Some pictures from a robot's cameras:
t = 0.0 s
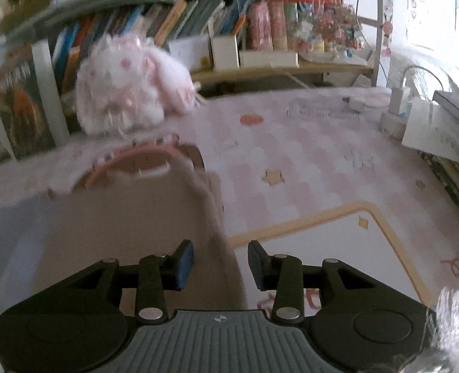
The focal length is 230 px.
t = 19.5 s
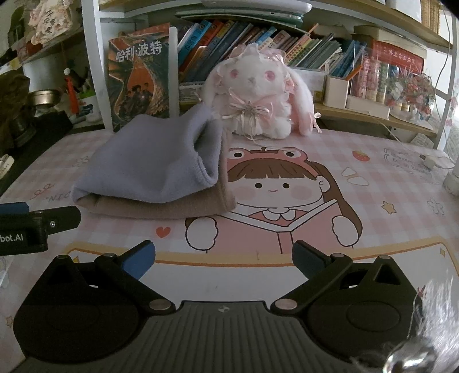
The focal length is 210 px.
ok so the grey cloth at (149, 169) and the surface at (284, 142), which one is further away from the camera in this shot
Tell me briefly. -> The surface at (284, 142), by depth.
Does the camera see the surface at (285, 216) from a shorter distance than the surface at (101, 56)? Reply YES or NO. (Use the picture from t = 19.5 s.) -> YES
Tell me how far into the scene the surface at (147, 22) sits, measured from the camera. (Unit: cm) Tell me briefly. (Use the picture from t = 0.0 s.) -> It's about 37.9 centimeters away.
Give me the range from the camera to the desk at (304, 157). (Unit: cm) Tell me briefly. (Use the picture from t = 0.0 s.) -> The depth is 27.9 centimeters.
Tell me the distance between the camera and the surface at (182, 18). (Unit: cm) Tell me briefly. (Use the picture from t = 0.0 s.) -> It's about 38.6 centimeters away.
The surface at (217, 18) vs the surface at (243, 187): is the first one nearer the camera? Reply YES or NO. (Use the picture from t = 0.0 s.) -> NO
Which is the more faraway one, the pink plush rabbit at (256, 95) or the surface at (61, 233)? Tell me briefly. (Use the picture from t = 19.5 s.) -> The pink plush rabbit at (256, 95) is the farther one.
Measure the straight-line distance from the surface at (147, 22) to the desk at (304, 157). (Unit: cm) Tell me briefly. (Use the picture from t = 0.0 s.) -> 41.7 centimeters or so.
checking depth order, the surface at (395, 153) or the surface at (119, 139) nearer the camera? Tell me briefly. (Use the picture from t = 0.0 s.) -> The surface at (395, 153), it seems.
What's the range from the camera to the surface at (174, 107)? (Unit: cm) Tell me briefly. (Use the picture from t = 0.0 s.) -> Approximately 36.6 centimeters.
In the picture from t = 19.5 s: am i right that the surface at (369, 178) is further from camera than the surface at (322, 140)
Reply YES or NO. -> NO
